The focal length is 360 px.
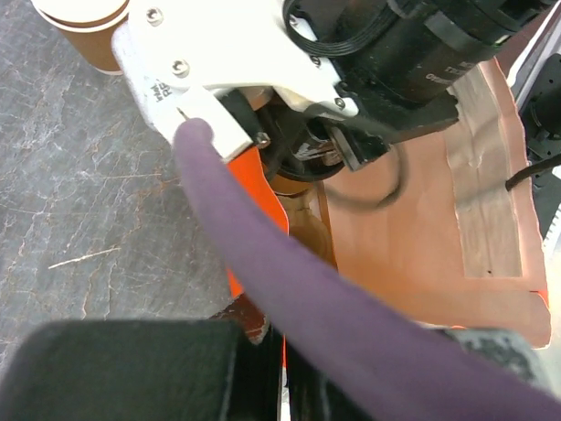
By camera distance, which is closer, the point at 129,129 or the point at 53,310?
the point at 53,310

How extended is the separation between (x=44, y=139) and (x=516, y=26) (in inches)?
16.87

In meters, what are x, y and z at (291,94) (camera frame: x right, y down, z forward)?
(0.004, -0.040, 0.124)

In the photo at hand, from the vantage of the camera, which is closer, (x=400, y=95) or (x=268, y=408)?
(x=268, y=408)

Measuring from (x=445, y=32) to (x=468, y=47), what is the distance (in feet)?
0.04

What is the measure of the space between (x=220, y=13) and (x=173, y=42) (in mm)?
20

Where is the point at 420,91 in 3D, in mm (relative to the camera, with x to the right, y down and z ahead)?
(59, -50, 148)

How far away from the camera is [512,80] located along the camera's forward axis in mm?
476

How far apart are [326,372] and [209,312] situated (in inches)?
14.11

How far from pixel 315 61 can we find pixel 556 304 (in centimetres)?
45.8

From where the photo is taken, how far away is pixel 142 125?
15.90 inches

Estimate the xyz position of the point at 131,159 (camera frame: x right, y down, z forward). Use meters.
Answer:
(-0.163, -0.055, 0.394)

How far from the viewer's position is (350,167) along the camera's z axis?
0.477ft

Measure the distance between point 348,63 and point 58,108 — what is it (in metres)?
0.38

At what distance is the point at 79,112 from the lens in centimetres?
39.9

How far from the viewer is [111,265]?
36.9 centimetres

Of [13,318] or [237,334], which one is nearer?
[237,334]

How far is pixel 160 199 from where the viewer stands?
0.39m

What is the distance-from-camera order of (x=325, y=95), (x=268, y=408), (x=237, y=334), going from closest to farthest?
(x=237, y=334) < (x=268, y=408) < (x=325, y=95)

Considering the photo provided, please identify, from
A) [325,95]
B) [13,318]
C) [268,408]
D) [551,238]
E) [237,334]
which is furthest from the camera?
[551,238]

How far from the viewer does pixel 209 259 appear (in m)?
0.38

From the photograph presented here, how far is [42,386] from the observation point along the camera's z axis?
0.03 metres

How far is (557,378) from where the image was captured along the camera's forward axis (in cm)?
39.9
